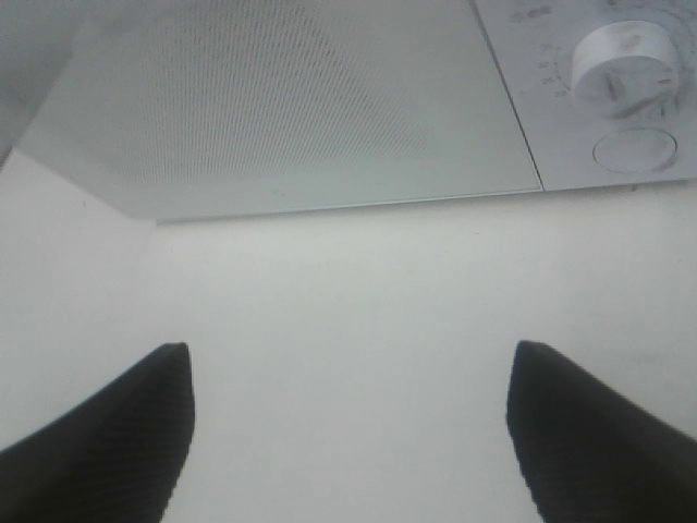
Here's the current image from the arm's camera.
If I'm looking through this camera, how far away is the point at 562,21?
8.2 inches
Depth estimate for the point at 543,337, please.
11.7 inches
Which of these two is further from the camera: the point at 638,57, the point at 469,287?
the point at 469,287
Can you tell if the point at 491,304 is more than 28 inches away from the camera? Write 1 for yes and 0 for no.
0
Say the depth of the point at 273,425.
13.6 inches
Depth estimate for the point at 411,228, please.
14.6 inches
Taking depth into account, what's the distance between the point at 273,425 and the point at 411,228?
6.2 inches
